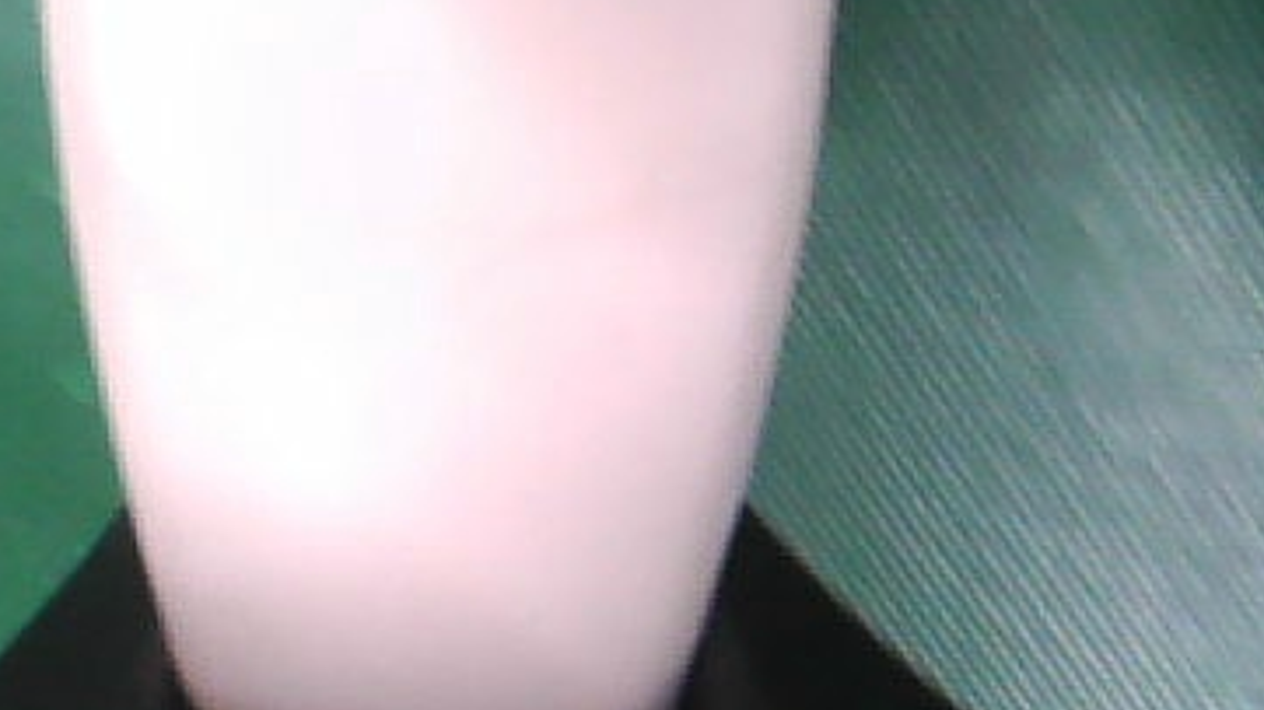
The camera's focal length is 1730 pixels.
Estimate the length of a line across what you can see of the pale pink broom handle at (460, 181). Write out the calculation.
Actual size: about 3.9 cm
Endpoints: (64, 181), (810, 181)
Apparent size = 810 - 64 = 746 px
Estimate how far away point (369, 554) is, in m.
0.086
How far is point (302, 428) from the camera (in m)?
0.085
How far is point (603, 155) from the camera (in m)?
0.082
